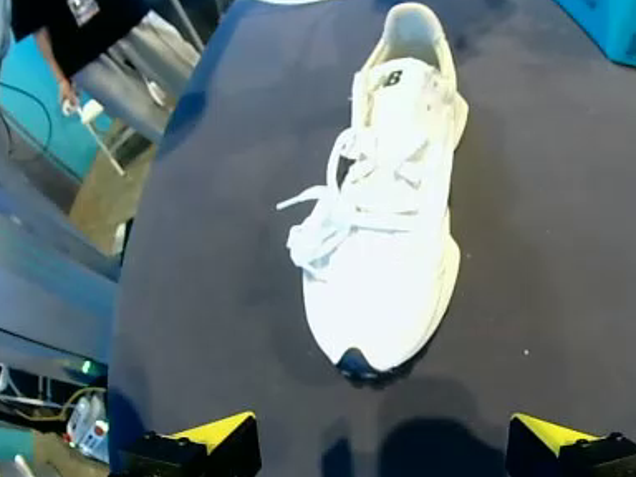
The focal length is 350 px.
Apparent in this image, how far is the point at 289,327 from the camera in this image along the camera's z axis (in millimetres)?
269

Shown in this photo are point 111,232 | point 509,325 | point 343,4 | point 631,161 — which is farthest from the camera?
point 111,232

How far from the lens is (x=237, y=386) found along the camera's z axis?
0.850 feet

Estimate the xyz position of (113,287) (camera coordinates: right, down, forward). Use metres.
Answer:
(-0.443, 0.083, 0.651)

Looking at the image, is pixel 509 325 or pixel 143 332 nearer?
pixel 509 325

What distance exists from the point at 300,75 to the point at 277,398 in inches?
15.06

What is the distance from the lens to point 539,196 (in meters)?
0.255

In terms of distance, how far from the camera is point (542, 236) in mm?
238

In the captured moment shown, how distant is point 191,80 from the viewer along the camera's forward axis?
0.527m

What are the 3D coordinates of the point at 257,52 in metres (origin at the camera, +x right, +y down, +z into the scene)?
(-0.108, -0.301, 0.502)

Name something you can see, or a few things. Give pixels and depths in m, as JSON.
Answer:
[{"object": "sneaker", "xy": [386, 201], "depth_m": 0.214}]

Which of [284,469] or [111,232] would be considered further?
[111,232]

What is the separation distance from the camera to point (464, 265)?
0.248 meters

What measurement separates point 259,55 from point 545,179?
444mm

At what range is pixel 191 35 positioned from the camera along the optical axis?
1589mm

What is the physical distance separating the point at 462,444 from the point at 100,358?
74.5cm

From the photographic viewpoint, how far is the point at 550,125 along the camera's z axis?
28.6 centimetres

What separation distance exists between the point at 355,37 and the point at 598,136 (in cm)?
34.7
